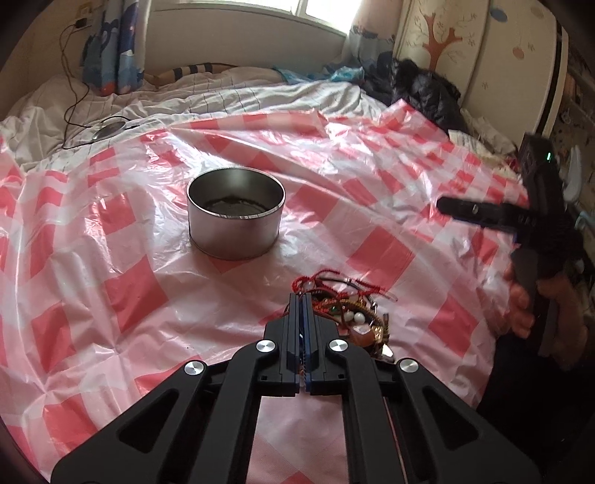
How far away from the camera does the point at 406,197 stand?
373 millimetres

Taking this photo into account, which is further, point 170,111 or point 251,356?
point 170,111

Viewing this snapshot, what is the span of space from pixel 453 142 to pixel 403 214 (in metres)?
0.600

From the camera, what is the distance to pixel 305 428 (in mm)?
110

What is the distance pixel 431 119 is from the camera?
2.300 feet

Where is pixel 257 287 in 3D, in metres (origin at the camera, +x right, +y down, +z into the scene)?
(-0.033, 0.040, 0.198)

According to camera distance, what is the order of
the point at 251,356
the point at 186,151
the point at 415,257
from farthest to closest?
the point at 186,151
the point at 415,257
the point at 251,356

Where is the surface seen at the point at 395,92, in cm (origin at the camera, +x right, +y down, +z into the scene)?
(43.6, -65.0, 77.6)

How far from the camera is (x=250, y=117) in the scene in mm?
453

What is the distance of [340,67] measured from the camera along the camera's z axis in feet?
3.503

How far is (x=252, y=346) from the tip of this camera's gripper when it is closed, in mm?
56

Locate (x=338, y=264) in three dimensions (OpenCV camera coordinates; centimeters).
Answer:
(4.5, 2.3, 23.5)

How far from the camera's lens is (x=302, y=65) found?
1.038 m

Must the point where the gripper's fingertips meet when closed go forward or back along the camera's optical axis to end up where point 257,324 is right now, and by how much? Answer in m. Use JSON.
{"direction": "forward", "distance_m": 0.043}

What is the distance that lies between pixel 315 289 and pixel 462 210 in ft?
0.475

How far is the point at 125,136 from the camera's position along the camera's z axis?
37.0 centimetres

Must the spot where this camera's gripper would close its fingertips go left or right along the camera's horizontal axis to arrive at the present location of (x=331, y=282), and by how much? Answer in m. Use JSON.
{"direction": "right", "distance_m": 0.035}

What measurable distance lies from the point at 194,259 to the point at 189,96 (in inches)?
26.82

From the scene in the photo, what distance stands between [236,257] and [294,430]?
6.22 inches

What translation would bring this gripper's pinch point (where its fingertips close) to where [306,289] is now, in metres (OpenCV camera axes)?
(0.009, 0.004, 0.054)

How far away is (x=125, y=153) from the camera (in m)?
0.305

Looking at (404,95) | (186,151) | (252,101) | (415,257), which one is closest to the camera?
(415,257)

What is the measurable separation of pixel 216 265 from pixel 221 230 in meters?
0.036

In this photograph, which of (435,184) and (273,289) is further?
(435,184)

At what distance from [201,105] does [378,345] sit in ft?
2.432

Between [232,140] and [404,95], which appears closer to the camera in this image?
[232,140]

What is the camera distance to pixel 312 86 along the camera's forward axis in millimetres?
776
